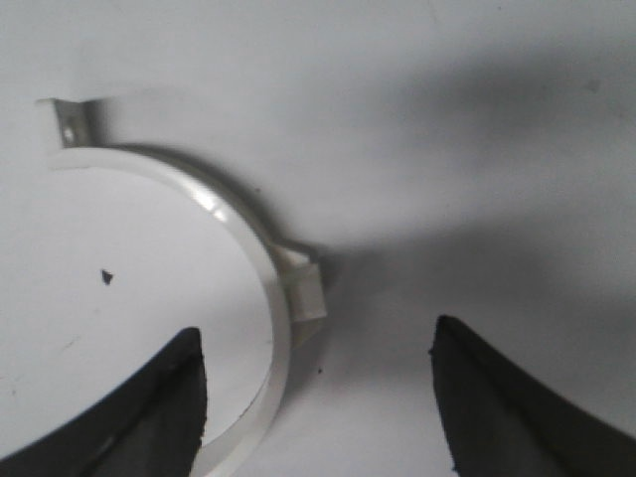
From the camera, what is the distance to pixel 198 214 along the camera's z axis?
172 mm

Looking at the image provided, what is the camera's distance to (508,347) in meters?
0.180

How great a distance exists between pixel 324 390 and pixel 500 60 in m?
0.132

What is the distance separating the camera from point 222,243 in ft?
0.570

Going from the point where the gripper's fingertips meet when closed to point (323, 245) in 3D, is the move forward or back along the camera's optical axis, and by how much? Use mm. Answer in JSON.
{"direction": "forward", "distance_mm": 58}

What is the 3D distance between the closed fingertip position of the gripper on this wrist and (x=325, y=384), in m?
0.070

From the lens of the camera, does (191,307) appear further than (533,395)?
Yes

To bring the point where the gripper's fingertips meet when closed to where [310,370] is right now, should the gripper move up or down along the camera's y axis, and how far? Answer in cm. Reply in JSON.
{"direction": "down", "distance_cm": 2.1}

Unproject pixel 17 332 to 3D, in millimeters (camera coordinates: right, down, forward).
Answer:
(-107, 38, 178)

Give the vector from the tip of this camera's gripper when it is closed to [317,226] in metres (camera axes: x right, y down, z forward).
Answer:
(-0.002, -0.032, 0.057)

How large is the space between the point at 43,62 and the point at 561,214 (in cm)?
18.5

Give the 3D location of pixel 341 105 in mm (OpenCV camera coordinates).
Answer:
(9, -42, 168)

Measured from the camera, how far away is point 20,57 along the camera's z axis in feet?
0.542

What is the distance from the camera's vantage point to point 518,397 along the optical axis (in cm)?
7.9

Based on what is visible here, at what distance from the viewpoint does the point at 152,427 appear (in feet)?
0.264

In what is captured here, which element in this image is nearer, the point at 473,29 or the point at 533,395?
the point at 533,395

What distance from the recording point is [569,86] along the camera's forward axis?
0.554ft

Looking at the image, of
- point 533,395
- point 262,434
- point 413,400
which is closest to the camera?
point 533,395

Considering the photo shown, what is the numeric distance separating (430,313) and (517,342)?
3.3cm

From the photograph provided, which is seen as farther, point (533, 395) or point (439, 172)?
point (439, 172)

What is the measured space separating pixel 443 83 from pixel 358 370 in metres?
0.106

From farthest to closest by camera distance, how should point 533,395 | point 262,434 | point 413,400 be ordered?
point 413,400
point 262,434
point 533,395

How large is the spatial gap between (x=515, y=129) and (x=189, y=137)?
112mm

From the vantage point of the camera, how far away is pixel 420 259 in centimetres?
17.6

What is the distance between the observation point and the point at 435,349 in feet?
0.370

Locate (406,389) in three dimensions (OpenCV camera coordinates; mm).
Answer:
(34, 60, 182)

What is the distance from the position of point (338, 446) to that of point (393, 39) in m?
0.148
